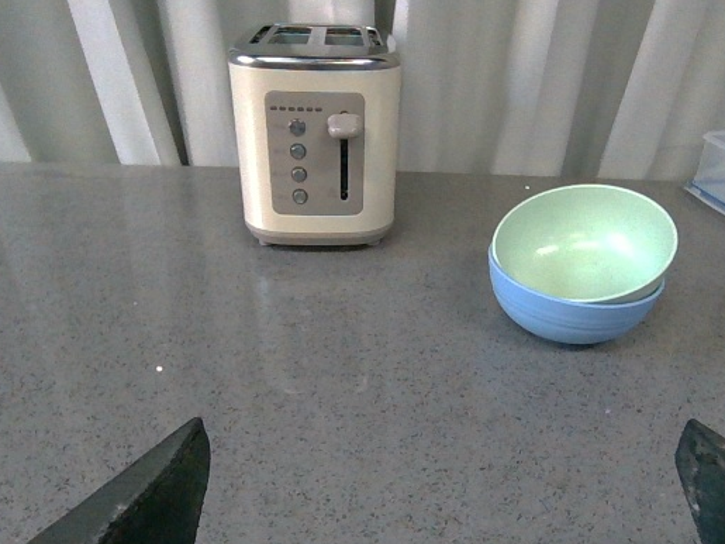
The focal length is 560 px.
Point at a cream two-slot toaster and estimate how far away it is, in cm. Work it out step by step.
Pixel: (316, 86)
Edge pixels: (237, 134), (396, 134)
Span in pixels = 396 - 237 = 159 px
Physical span: about 14.0 cm
Depth = focal length * physical span / span in pixels = 560 * 14.0 / 159 = 49.3 cm
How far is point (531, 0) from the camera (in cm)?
65.7
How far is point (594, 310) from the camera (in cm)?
39.5
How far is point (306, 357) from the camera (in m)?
0.41
